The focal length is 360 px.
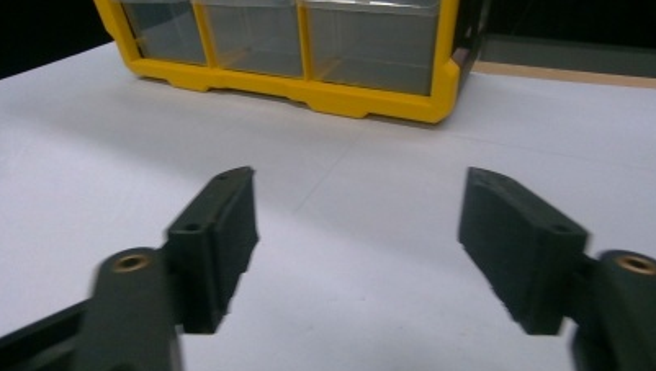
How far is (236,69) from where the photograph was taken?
0.37 m

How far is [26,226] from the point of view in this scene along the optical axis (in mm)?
239

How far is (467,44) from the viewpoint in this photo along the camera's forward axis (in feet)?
0.99

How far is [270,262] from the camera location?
202 mm

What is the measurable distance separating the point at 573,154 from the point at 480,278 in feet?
0.48

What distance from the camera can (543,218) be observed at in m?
0.07

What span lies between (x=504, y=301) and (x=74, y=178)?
315 millimetres

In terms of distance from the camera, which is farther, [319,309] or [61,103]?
[61,103]

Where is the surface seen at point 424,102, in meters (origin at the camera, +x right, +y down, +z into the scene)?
(0.078, -0.068, 0.287)

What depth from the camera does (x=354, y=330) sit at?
16.7 centimetres

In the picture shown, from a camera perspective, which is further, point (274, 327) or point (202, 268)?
point (274, 327)

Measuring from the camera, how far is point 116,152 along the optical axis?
1.014ft

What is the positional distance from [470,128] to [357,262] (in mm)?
171

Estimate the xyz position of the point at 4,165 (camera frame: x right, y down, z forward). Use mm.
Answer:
(-275, -17, 302)

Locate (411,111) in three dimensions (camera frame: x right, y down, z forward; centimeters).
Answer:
(6.9, -6.1, 29.5)

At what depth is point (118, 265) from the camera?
67 millimetres

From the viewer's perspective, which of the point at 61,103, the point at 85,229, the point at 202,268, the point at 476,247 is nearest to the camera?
the point at 202,268

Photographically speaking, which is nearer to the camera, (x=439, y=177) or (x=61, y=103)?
(x=439, y=177)

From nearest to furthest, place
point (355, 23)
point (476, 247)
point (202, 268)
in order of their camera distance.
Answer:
point (202, 268) < point (476, 247) < point (355, 23)

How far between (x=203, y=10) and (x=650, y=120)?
410 millimetres

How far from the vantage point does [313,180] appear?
0.26 m

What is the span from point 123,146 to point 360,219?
23.0 cm

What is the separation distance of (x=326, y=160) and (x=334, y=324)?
0.14 m
